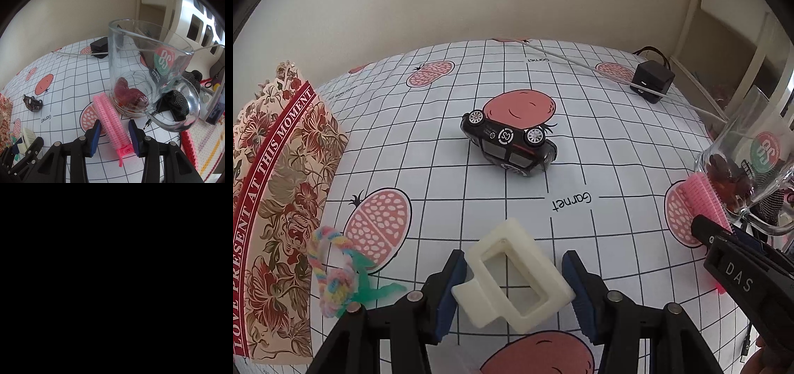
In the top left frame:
**Question:** How far do you reckon the pink hair roller at pixel (111,119) is from point (76,53) (cm)? Round it. Format: JSON
**Answer:** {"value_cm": 23}

**Question:** Could you figure out which of point (66,83) and the pink hair roller at pixel (111,119) is farther away? Format: JSON
**Answer:** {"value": "point (66,83)"}

**Question:** Which one's further back, point (85,127) or point (118,138)? Format: JSON
**Answer:** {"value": "point (85,127)"}

